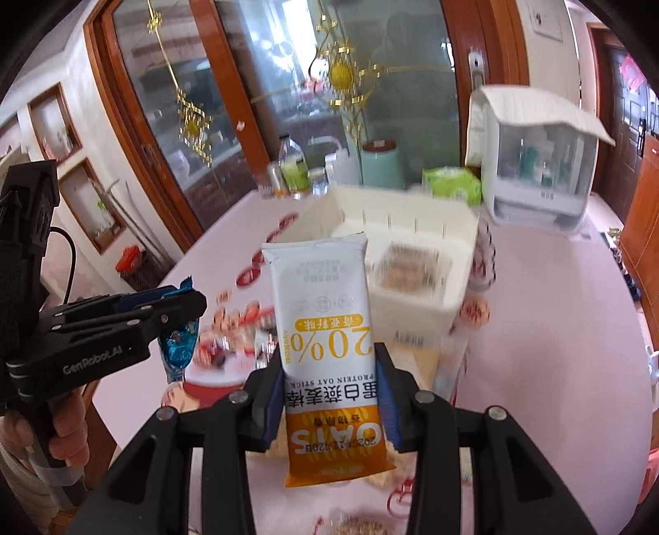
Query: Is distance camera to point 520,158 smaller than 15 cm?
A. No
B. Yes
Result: A.
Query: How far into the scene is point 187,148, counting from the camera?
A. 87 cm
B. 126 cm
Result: A.
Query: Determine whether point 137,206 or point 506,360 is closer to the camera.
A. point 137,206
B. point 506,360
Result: B.
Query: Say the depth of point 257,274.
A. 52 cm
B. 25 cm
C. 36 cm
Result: A.
